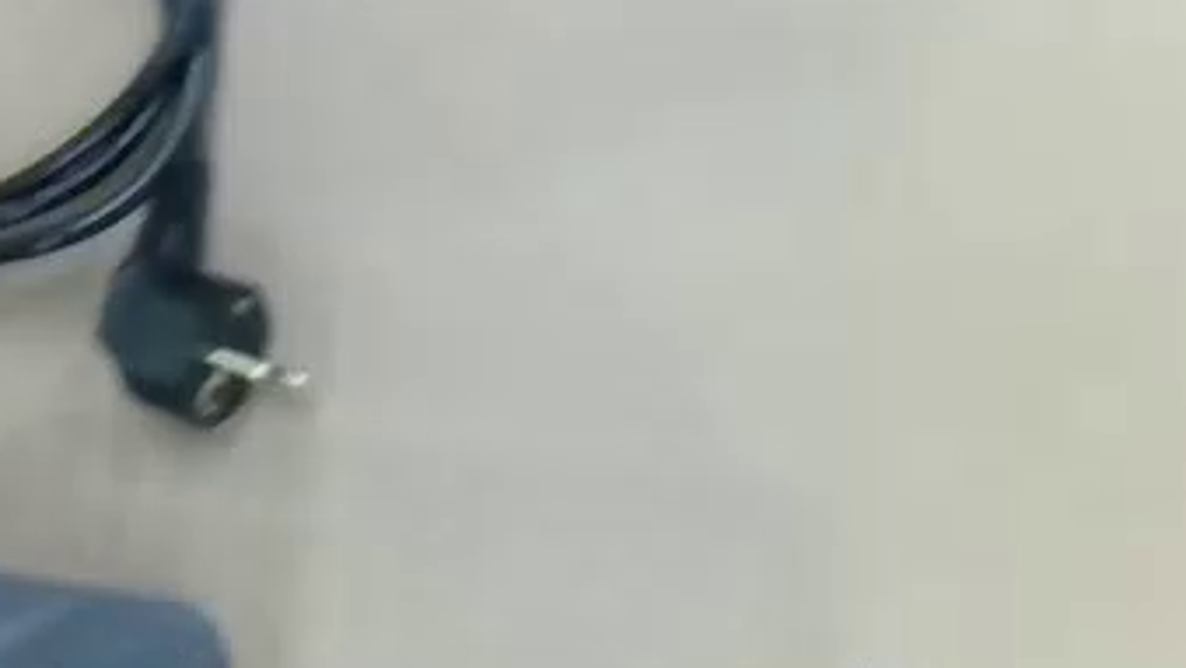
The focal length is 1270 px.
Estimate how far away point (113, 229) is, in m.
0.32
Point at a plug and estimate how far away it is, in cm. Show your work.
Pixel: (180, 330)
Endpoints: (146, 258), (234, 413)
Size in the image = √((234 - 146)² + (413 - 258)²) = 178 px
Physical size ≈ 4.5 cm
Distance from the camera = focal length · physical size / size in the image = 1270 · 4.5 / 178 = 32.1 cm
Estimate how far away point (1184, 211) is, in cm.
31.3
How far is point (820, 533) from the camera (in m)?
0.33
